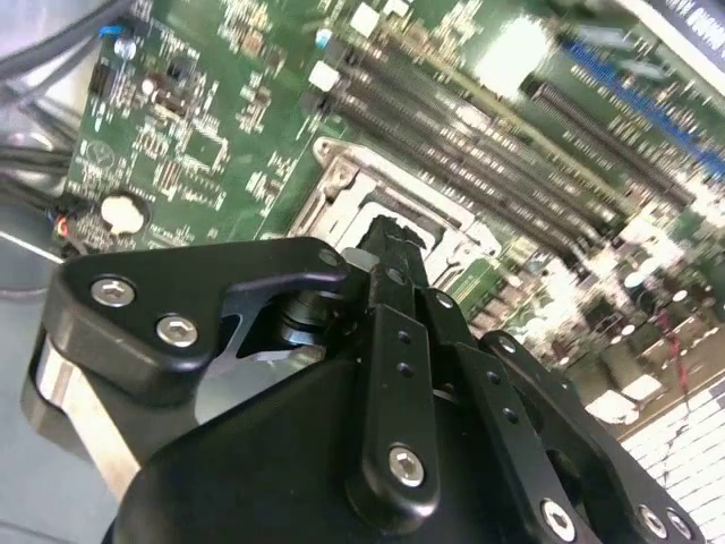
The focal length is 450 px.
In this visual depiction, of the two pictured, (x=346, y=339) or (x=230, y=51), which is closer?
(x=346, y=339)

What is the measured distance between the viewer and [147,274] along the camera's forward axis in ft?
0.25

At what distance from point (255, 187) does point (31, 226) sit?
0.409 feet

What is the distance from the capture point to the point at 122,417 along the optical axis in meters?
0.06

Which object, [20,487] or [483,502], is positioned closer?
[483,502]

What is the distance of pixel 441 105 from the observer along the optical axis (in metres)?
0.18

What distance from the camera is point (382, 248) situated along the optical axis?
140 millimetres

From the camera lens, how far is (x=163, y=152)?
0.661 ft

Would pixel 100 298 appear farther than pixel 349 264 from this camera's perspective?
No

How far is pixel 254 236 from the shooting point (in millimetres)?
222

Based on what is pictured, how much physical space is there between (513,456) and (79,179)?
22.2cm

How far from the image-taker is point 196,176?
8.14 inches

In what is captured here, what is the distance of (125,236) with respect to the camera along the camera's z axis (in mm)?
224

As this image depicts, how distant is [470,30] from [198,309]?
0.15 metres

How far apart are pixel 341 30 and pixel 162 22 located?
0.07 meters

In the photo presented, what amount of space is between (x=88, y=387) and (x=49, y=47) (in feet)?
0.42

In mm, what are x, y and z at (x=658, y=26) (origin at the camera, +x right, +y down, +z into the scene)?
(71, -58, 106)

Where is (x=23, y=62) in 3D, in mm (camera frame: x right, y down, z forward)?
(-104, -64, 137)

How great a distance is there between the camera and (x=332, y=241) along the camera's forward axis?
0.701ft

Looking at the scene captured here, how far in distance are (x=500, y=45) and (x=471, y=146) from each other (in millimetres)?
40

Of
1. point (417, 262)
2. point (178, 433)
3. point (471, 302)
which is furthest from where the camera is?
point (471, 302)

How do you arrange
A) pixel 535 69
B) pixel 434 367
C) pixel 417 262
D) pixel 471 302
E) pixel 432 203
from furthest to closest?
pixel 471 302 > pixel 432 203 > pixel 535 69 > pixel 417 262 > pixel 434 367

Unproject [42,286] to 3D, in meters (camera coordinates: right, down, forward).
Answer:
(-0.151, 0.008, 0.211)
